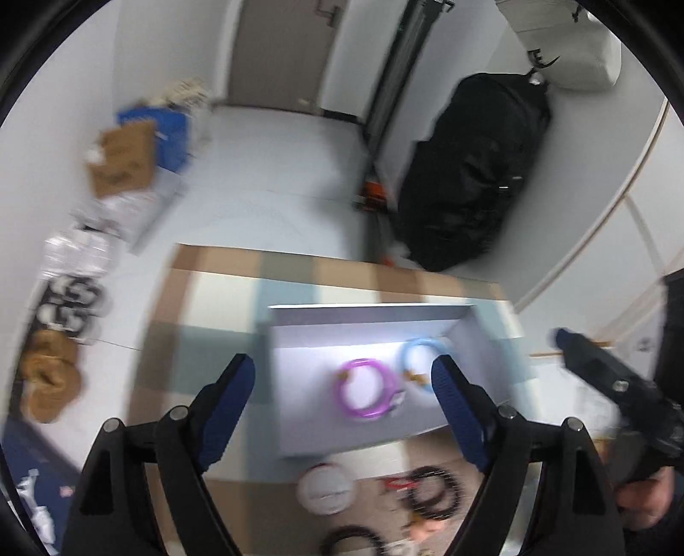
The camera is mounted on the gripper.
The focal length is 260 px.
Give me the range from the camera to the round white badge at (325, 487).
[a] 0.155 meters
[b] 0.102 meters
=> [a]
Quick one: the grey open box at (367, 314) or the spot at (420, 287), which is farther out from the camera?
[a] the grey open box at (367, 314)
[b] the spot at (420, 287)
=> [b]
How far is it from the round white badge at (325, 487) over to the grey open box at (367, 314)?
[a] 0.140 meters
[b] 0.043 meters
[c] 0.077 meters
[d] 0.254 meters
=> [a]
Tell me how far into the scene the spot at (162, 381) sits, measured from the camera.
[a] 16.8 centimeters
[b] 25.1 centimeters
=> [a]
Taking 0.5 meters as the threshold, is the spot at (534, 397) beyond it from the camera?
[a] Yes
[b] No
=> [b]
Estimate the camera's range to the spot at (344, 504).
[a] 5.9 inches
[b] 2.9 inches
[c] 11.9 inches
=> [a]
